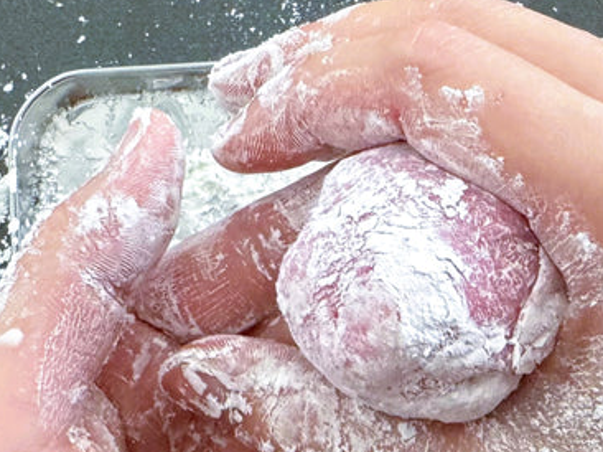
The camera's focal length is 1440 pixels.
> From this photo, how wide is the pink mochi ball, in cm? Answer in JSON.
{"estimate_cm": 4.8}
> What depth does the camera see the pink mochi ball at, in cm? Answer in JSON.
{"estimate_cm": 24.8}
